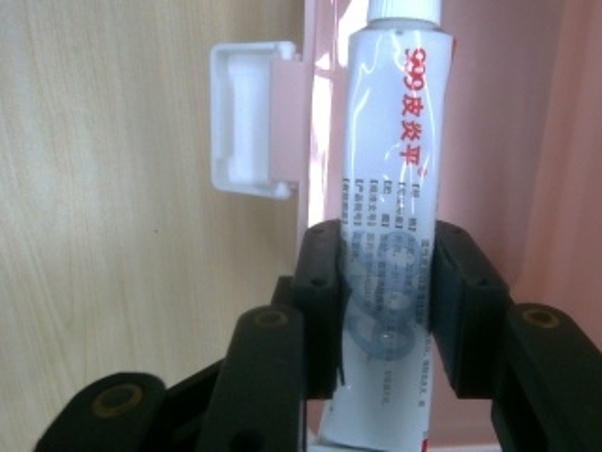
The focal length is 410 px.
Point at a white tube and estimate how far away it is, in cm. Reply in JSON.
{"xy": [375, 419], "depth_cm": 8.7}
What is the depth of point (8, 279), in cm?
23.6
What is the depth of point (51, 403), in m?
0.260
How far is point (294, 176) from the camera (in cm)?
11.5
